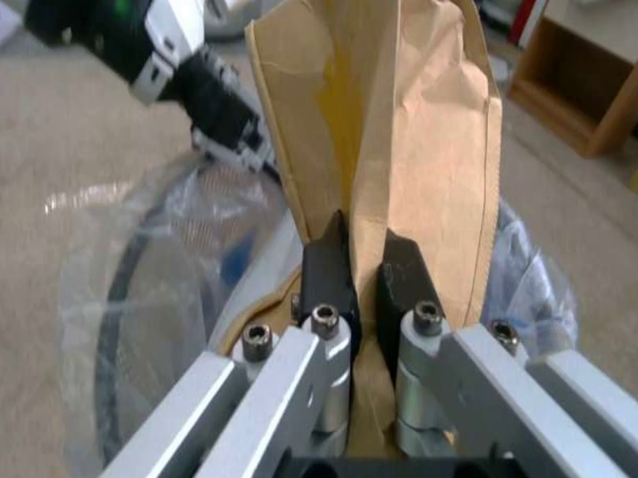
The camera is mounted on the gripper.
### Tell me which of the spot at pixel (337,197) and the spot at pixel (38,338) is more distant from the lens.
spot at pixel (38,338)

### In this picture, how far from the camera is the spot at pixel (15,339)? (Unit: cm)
52.9

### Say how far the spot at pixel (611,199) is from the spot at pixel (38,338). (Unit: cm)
158.1

